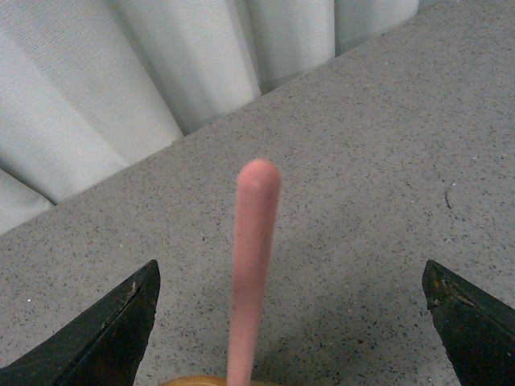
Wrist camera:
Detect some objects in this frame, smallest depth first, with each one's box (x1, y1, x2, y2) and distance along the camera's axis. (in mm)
pink stick: [227, 159, 281, 386]; 57 mm
white curtain: [0, 0, 436, 232]; 284 mm

